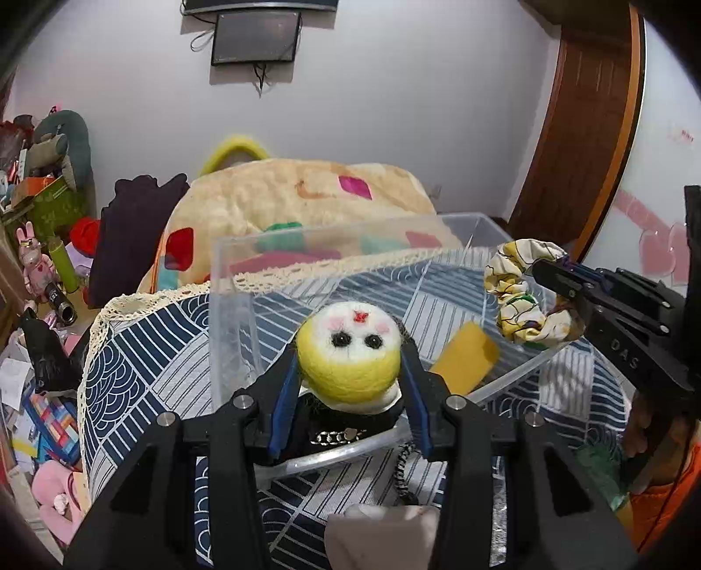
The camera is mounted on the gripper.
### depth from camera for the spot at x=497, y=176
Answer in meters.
1.79 meters

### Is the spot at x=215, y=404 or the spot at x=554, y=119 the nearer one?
the spot at x=215, y=404

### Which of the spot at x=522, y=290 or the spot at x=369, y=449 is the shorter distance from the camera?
the spot at x=369, y=449

